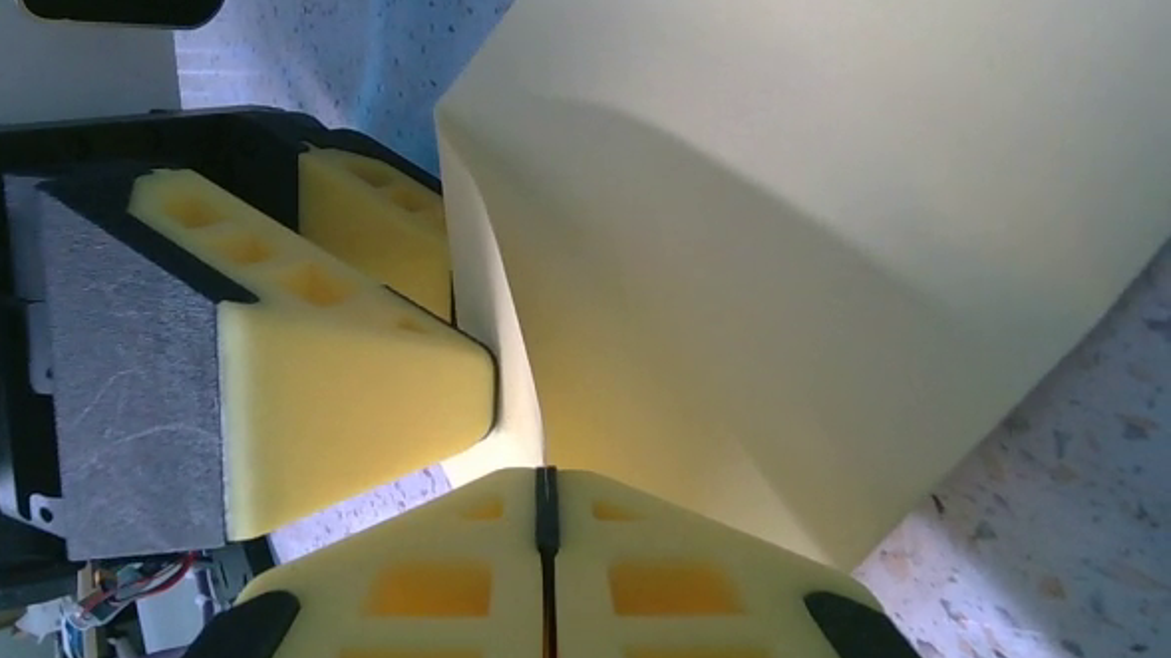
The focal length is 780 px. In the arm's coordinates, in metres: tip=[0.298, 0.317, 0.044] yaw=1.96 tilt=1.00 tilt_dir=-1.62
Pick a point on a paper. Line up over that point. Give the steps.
Paper: pixel (806, 140)
Where the gripper would land: (737, 447)
Error right in the picture: about 0.009 m
Error up in the picture: about 0.044 m
Picture right, in the arm's axes = (cos(yaw), sin(yaw)) = (cos(1.96), sin(1.96)) = (-0.379, 0.925)
Picture up, in the arm's axes = (-sin(yaw), cos(yaw)) = (-0.925, -0.379)
Move = error right * picture right + error up * picture up = 0.009 * (-0.379, 0.925) + 0.044 * (-0.925, -0.379) = (-0.044, -0.008) m
Goal = tip + move = (0.298, 0.317) + (-0.044, -0.008) = (0.254, 0.309) m
Length of the move = sqrt((-0.044)^2 + (-0.008)^2) = 0.045 m
Lined up before moving (within 0.02 m)? 0.045 >= 0.02, so no
